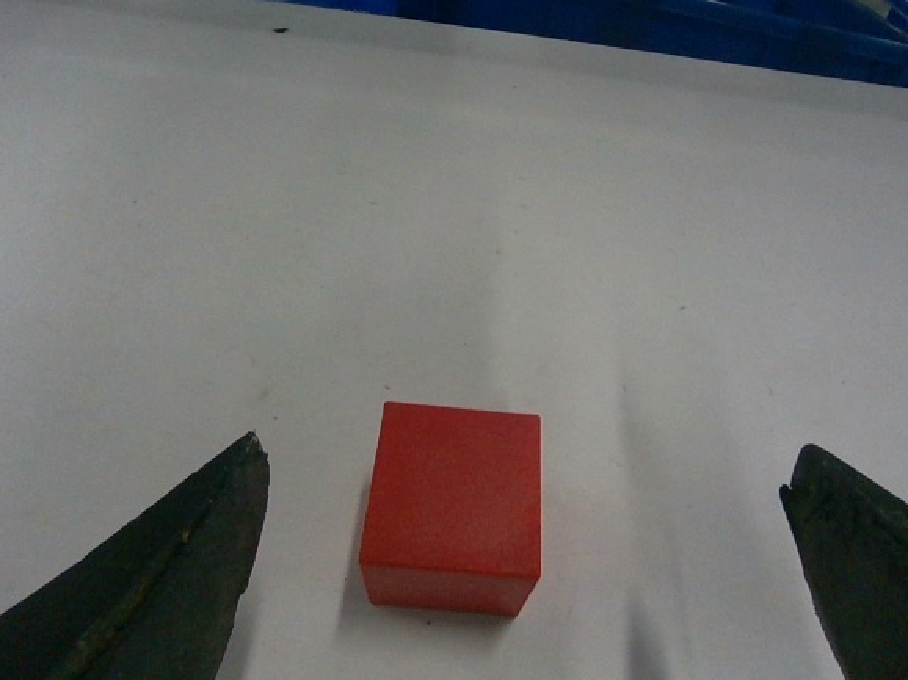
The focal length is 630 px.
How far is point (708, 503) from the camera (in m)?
0.17
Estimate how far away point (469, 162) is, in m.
0.26
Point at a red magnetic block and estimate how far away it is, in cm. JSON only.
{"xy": [450, 535], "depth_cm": 11.7}
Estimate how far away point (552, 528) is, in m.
0.16
